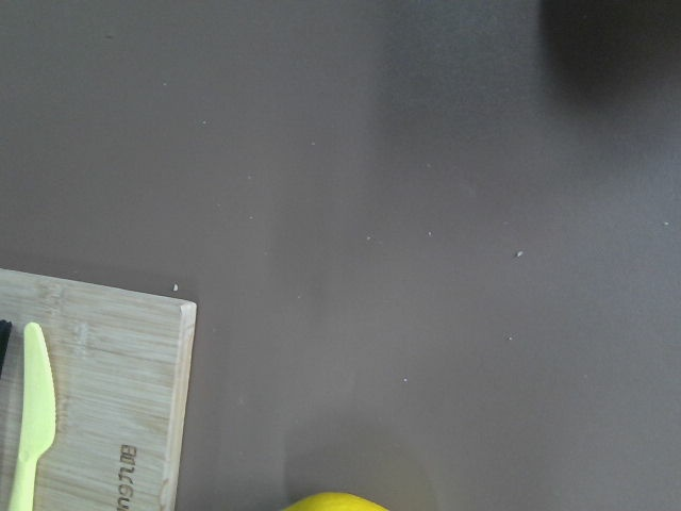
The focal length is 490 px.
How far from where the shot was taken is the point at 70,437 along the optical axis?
0.949 feet

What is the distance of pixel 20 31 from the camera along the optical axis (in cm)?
31.7

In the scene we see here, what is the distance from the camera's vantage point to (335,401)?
0.273 meters

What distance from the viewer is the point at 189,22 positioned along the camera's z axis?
291 millimetres

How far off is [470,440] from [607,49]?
209 millimetres

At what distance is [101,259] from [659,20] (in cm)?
33.1

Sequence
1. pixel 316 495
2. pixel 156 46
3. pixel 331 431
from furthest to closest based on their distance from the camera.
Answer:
pixel 156 46 → pixel 331 431 → pixel 316 495

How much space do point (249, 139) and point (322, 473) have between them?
0.633ft

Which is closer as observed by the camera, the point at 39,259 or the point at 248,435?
the point at 248,435

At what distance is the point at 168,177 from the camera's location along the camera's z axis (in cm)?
29.5

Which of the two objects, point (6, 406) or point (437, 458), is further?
point (6, 406)

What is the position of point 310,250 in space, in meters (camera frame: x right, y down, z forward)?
(-0.018, -0.002, 0.276)

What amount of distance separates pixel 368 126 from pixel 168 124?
0.398 feet

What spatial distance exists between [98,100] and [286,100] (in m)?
0.123

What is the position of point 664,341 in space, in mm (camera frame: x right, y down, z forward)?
(156, 42, 238)

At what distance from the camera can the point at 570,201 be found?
24.6cm

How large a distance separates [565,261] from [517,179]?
4.8 centimetres

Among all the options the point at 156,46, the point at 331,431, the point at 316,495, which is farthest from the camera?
the point at 156,46

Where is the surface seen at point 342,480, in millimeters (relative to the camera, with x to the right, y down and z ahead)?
(0, 126, 273)

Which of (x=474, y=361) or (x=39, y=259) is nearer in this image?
(x=474, y=361)

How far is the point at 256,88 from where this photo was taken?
282 millimetres

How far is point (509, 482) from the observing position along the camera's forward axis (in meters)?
0.254

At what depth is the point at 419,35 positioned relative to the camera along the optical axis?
0.261 meters
